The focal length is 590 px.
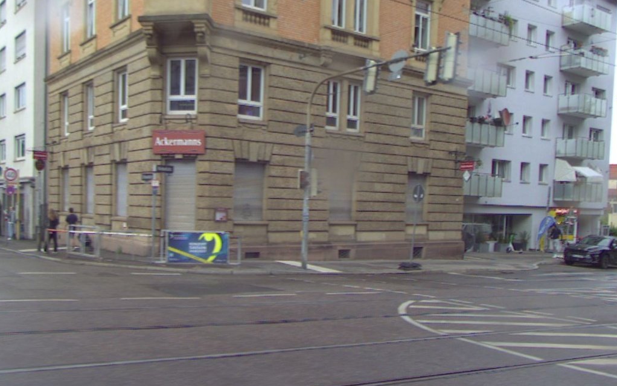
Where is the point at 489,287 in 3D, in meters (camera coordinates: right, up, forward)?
(4.26, -2.20, 14.93)

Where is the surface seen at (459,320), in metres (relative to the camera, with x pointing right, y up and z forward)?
(2.28, -1.88, 9.42)

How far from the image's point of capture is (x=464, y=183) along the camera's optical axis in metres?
33.3

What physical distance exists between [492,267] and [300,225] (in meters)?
9.84

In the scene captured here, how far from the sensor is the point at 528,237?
40652 mm

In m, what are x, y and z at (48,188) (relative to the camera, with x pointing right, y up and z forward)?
(-12.62, 0.24, 27.53)

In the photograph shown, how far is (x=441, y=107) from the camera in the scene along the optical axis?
28.0 meters

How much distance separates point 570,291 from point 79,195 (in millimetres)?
18782

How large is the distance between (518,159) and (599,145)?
9.79 metres

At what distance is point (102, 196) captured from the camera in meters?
22.4

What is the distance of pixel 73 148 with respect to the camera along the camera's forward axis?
81.5 feet

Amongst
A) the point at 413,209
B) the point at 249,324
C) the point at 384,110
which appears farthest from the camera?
the point at 413,209

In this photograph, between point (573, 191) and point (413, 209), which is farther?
point (573, 191)

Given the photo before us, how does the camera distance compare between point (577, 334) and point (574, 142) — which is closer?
point (577, 334)

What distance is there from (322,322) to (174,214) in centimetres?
1247

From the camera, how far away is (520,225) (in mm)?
40711

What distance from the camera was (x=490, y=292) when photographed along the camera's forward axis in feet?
44.8

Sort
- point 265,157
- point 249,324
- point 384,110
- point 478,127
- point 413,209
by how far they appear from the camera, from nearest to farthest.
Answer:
point 249,324
point 265,157
point 384,110
point 413,209
point 478,127

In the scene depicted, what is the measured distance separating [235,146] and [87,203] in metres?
8.21

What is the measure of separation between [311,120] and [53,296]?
1492cm

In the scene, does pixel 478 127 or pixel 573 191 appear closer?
pixel 478 127

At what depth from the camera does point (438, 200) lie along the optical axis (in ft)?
91.8

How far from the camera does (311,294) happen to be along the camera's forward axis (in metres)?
11.2
